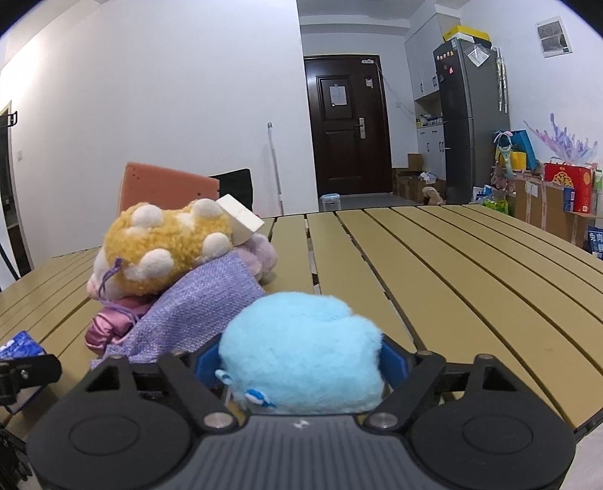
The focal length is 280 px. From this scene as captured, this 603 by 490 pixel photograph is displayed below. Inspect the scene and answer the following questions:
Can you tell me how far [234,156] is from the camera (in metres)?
1.609

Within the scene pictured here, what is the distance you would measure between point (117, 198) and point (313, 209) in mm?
1424

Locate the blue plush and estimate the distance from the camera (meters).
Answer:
(302, 351), 0.107 meters

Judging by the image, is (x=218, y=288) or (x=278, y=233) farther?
(x=278, y=233)

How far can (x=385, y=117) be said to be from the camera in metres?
3.480

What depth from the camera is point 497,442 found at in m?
0.040

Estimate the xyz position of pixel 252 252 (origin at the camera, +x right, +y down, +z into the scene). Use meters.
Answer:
(-0.044, -0.018, 0.245)

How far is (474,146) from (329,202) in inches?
60.25

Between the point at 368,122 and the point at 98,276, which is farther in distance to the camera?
the point at 368,122

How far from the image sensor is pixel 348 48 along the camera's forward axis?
10.079 feet

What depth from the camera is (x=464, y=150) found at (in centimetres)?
213.1

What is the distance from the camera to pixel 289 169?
5.405 feet

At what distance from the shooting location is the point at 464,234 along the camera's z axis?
1.190 feet

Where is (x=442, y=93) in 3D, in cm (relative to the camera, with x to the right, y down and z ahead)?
(144.3, -185.4, 220.3)

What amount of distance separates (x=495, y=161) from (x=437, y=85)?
135.5 cm

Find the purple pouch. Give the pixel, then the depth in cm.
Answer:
[196,302], 16.6 cm

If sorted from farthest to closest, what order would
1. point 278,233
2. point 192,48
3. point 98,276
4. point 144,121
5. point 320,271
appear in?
point 144,121 → point 192,48 → point 278,233 → point 320,271 → point 98,276

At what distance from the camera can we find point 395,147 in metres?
3.653

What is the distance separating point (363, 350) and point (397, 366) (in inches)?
0.66
